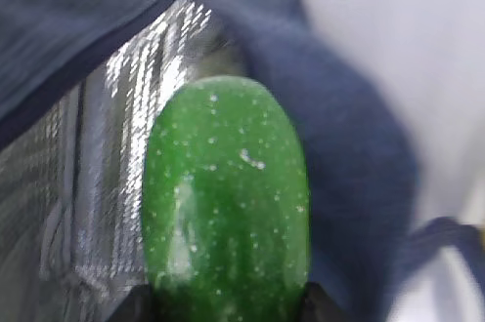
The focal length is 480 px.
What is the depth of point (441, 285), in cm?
24.8
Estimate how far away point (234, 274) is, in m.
0.102
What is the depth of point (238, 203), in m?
0.100
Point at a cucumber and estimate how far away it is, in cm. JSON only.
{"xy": [228, 196], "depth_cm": 10.0}
